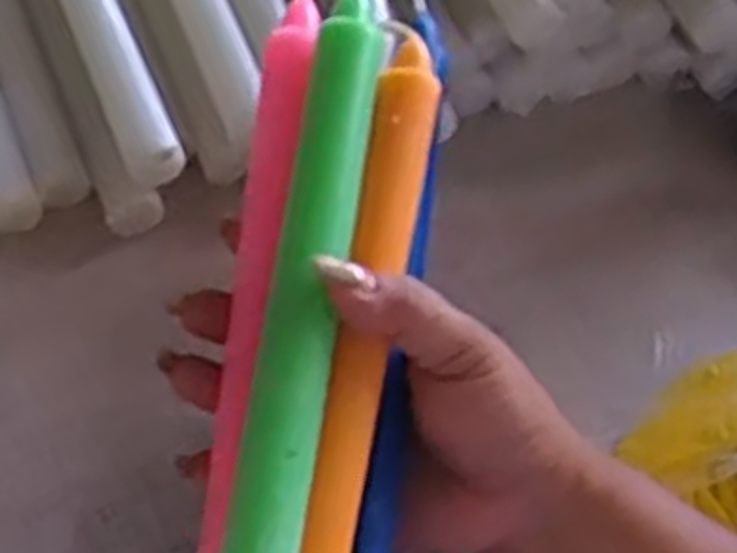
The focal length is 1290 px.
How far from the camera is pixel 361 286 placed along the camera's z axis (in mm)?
393

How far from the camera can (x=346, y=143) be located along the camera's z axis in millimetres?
426

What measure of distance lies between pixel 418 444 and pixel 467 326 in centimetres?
4.3

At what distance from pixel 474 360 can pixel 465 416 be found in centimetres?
1.9

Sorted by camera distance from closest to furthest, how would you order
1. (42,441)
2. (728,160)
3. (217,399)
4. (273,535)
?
(273,535)
(217,399)
(42,441)
(728,160)

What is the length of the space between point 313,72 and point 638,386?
0.178 metres

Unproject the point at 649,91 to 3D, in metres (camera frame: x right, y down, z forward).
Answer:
(0.124, -0.082, 0.576)

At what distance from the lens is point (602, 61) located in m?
0.569

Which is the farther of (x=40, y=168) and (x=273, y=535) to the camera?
(x=40, y=168)

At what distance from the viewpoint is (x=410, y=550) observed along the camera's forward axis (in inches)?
16.84

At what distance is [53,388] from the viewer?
19.18 inches

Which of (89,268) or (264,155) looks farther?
(89,268)

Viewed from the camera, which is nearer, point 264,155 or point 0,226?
point 264,155

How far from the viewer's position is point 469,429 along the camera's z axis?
41.4 centimetres

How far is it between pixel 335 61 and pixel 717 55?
0.686ft

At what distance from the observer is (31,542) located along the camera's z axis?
1.472ft

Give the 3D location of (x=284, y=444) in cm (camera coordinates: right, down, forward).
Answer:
(-2.5, 4.9, 37.7)

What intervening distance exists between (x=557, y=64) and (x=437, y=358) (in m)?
0.207

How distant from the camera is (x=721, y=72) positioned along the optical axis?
1.861ft

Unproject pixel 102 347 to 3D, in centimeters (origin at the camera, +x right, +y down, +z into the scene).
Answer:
(-10.3, 2.7, 49.7)

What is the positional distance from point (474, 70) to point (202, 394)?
22.3cm

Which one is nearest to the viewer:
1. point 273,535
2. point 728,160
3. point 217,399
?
point 273,535

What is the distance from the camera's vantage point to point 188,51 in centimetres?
55.1
